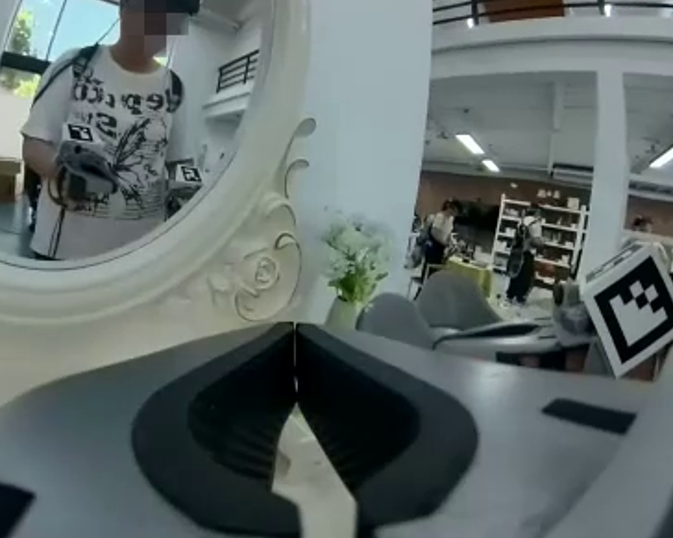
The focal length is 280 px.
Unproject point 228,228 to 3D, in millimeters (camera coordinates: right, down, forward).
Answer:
(-127, -44, 311)

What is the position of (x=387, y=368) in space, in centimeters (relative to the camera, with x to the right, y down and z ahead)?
(1.5, 2.9, 8.3)

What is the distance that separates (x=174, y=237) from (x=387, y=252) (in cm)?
29.0

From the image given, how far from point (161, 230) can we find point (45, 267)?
0.128m

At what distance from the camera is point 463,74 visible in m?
2.201

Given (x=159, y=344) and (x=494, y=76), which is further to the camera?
(x=494, y=76)

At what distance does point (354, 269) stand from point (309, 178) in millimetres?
161

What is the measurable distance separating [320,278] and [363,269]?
0.091m

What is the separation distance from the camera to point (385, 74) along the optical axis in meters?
0.548

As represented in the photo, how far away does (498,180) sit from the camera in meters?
4.945

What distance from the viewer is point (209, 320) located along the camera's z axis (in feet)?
1.145

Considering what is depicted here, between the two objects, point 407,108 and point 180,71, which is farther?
point 407,108

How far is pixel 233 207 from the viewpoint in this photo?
0.306 meters

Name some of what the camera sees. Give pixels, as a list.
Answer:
- mirror [76,67]

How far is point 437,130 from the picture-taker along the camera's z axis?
413.2 cm

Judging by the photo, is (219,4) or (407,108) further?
(407,108)

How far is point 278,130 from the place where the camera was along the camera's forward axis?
0.317 meters

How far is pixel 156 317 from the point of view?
0.290 meters
